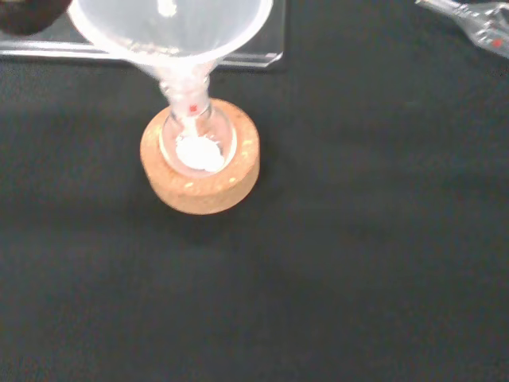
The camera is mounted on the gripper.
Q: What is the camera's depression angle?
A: around 61°
